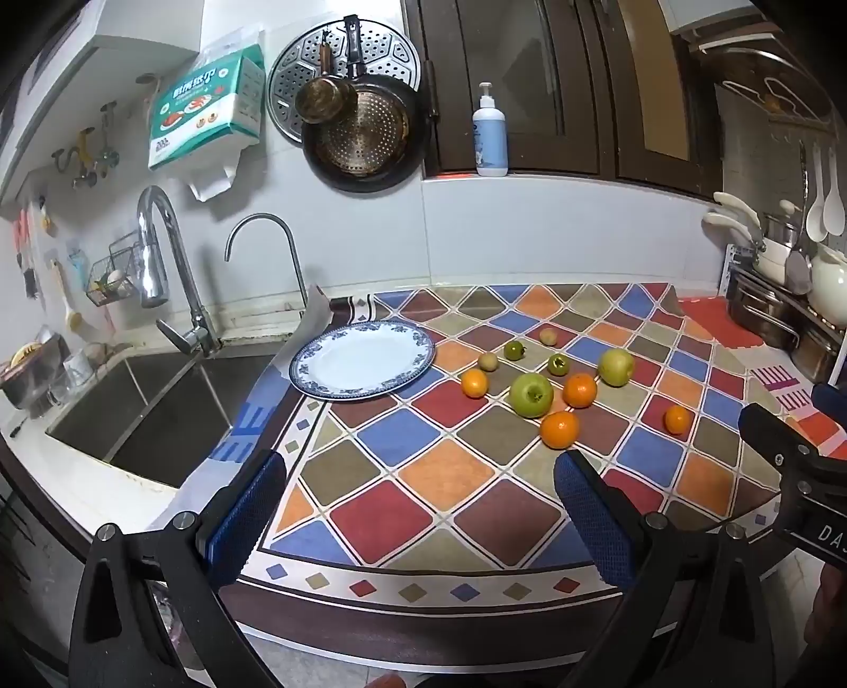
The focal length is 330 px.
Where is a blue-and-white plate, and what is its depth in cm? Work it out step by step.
Pixel: (363, 359)
Edges: (291, 380), (432, 341)
Size in the image = √((432 - 291)² + (380 - 341)²) = 146 px
Real size ≈ 21.4 cm
Depth = focal length · real size / size in the image = 330 · 21.4 / 146 = 48.4 cm
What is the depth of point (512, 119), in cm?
49.5
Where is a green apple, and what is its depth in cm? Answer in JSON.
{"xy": [530, 392], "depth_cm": 32.5}
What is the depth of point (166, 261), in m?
0.60
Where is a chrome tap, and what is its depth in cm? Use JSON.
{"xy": [201, 335], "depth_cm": 57.3}
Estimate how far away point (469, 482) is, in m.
0.28
